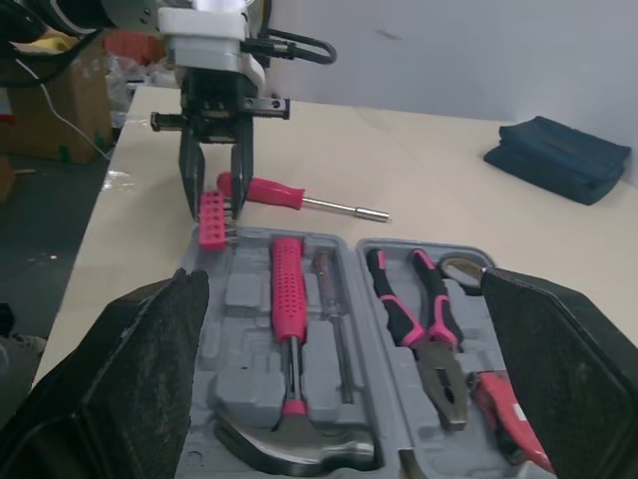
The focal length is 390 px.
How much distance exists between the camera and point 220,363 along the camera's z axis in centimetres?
21.0

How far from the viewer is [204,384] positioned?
0.663 ft

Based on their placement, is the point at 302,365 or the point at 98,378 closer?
the point at 98,378

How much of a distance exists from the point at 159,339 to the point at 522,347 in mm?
71

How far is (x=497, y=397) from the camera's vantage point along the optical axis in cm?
21.3

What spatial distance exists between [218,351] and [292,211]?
19.3 cm

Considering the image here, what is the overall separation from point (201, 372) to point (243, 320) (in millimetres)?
43

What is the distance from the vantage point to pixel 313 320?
0.247 meters

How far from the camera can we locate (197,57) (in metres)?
0.224

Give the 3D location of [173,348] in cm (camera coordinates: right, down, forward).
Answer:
(-2.8, 2.0, 7.5)

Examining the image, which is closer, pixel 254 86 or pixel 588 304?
pixel 588 304

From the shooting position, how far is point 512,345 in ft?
0.276

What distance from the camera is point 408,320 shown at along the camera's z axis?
0.825 feet

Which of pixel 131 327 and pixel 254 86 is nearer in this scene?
pixel 131 327

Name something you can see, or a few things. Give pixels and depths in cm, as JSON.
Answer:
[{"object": "pink-handled screwdriver", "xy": [299, 198], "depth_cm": 38.5}]

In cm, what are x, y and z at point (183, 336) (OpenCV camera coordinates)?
(-2.8, 2.0, 8.2)

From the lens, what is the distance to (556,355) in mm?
69

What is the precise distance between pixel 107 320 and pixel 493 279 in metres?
0.083
